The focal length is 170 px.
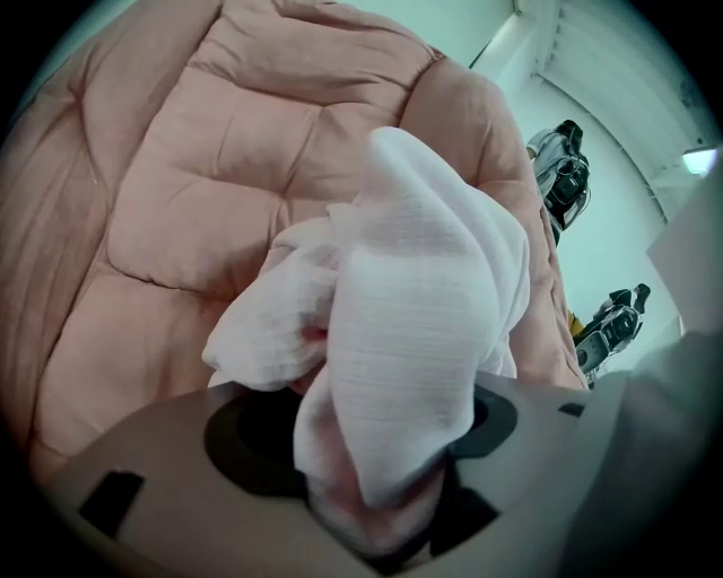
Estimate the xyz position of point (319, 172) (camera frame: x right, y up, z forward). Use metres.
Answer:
(-0.053, 0.132, 0.175)

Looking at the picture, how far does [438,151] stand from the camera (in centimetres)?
15.6

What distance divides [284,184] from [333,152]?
7.1 cm

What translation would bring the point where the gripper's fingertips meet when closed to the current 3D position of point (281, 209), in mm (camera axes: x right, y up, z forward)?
(-107, 145, 75)

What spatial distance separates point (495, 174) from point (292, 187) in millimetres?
230

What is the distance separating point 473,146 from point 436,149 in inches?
1.68

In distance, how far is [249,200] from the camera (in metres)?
0.174

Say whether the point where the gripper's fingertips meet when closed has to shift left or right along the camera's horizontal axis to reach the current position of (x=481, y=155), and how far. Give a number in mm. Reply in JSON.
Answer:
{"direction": "right", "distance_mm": 120}

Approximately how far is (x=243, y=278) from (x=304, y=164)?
0.504 ft

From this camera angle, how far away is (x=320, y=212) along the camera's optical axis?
187 mm

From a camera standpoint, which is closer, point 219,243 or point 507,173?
point 507,173

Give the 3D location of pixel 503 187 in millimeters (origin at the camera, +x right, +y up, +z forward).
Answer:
(137, 96, 127)

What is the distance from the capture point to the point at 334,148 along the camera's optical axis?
168mm

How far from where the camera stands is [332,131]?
0.164 m

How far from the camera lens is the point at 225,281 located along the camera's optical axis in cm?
16.8

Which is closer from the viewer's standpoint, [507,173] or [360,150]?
[507,173]

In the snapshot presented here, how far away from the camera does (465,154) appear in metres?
0.143

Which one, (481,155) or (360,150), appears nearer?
(481,155)

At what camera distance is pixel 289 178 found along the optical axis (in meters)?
0.179

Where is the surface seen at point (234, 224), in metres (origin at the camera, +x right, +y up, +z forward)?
(-0.152, 0.071, 0.166)

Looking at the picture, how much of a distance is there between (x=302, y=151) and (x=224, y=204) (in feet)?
0.372

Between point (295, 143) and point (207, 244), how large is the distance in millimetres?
158

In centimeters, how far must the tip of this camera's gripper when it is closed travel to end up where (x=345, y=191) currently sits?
18.4

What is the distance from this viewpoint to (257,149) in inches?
6.01
